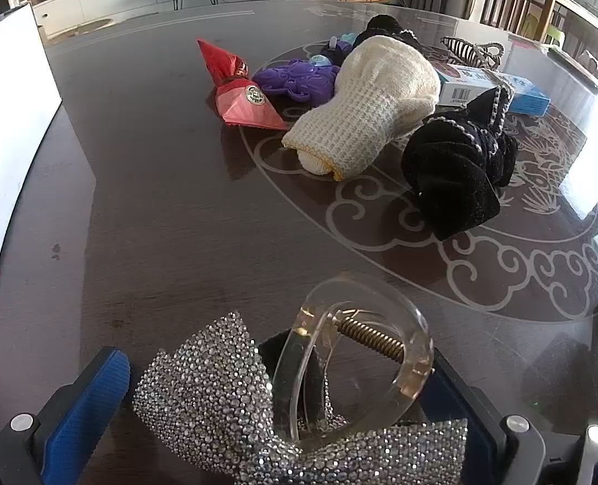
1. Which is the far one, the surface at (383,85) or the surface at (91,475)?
surface at (383,85)
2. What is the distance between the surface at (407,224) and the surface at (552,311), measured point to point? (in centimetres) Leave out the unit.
8.9
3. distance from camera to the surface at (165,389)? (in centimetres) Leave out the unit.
8.2
